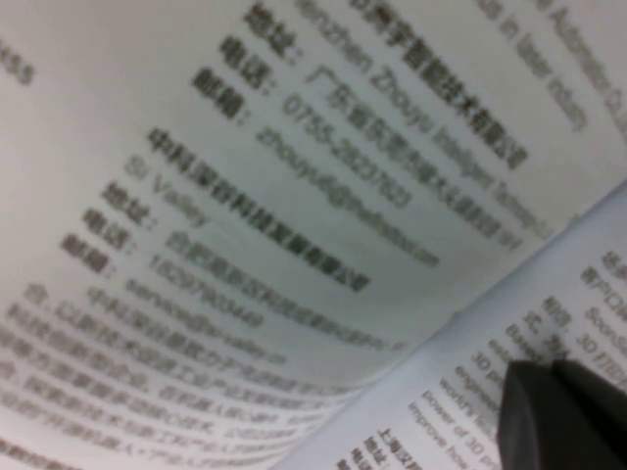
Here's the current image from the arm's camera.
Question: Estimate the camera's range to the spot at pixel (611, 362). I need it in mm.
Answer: roughly 122 millimeters

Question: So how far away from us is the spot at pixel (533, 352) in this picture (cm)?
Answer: roughly 12.6 centimeters

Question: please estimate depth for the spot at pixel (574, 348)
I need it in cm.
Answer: roughly 12.4 centimeters

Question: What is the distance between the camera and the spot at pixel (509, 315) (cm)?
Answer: roughly 12.7 centimeters

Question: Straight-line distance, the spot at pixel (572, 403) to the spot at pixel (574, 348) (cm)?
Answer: roughly 3.0 centimeters

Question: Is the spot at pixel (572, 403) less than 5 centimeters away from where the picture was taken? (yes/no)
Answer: no

